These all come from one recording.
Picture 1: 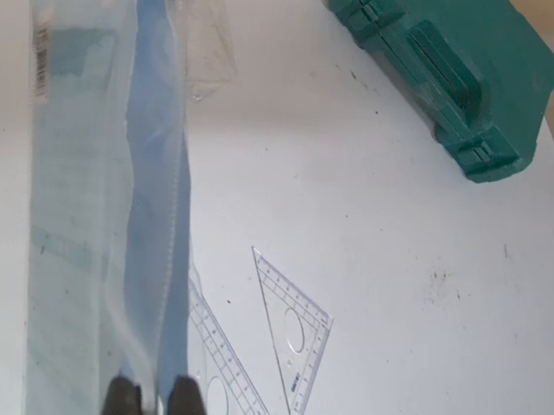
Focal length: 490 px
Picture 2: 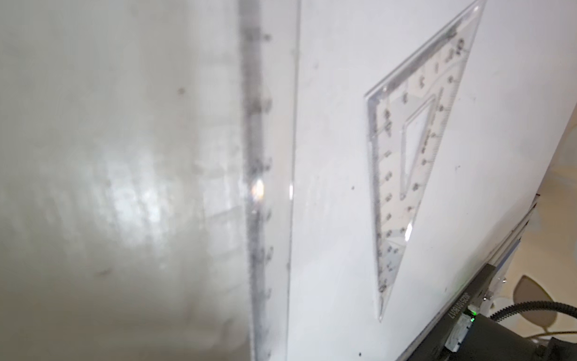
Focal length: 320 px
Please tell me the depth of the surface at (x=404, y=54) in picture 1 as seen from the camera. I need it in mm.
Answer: about 488 millimetres
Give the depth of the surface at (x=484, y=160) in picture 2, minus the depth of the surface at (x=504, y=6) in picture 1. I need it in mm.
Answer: -377 millimetres
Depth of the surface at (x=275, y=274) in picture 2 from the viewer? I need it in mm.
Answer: about 88 millimetres
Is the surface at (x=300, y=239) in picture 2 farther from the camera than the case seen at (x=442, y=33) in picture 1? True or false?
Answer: false
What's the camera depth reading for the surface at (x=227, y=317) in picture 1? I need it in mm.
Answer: about 351 millimetres
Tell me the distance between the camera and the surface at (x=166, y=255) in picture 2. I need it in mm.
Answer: about 60 millimetres
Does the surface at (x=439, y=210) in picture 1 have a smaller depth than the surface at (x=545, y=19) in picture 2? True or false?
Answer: false
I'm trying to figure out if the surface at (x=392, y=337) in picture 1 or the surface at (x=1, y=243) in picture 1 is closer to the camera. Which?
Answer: the surface at (x=1, y=243) in picture 1
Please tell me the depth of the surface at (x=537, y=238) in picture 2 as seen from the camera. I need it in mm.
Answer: about 523 millimetres
